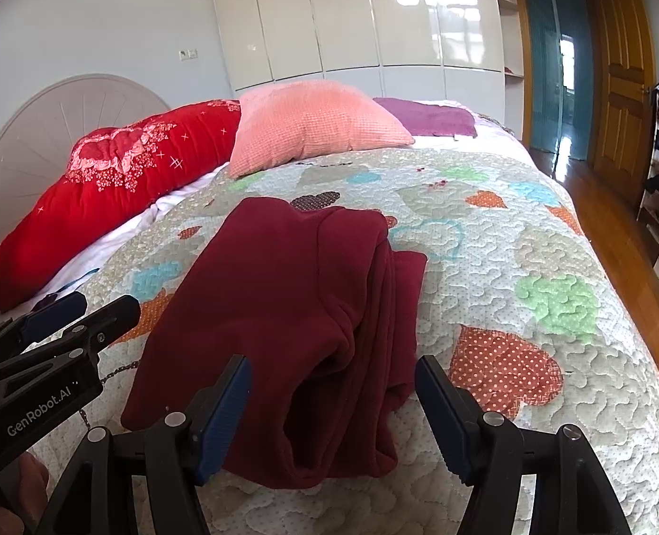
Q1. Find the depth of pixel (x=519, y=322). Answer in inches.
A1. 8.2 inches

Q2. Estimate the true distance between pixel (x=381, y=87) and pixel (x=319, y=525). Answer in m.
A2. 2.281 metres

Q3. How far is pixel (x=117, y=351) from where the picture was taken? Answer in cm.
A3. 25.2 centimetres

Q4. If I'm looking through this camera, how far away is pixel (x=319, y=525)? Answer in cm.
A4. 12.0 centimetres

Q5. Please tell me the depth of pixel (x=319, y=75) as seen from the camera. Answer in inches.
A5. 74.3 inches

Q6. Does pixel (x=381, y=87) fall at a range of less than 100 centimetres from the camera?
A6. Nope

